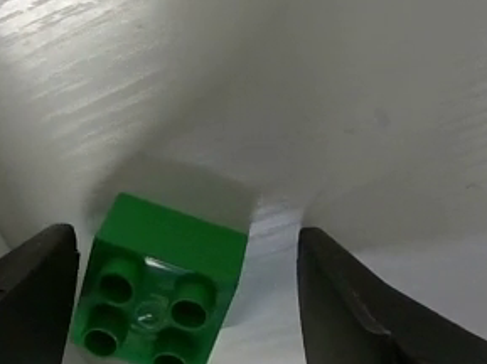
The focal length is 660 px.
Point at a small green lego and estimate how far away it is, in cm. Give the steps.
Location: (164, 267)
Opposite edges: (131, 363), (182, 213)
Apparent size = √((182 − 131)² + (363 − 213)²) = 158 px
True size ≈ 3.5 cm
Distance from the camera = focal length × true size ÷ apparent size = 660 × 3.5 ÷ 158 = 14.6 cm
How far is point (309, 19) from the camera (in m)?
0.127
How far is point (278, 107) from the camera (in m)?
0.136
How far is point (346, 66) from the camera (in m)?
0.130
